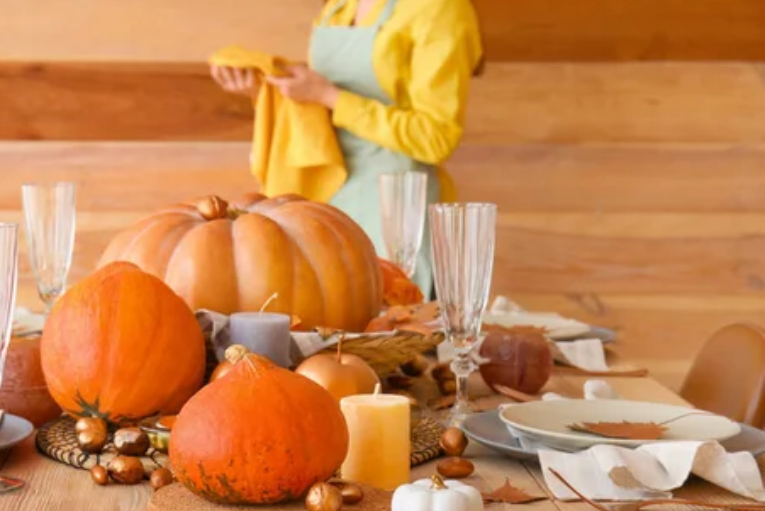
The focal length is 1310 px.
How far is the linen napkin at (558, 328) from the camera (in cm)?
184.0
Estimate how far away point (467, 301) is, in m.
1.293
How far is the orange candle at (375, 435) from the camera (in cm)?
110.1
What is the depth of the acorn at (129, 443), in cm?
118.0
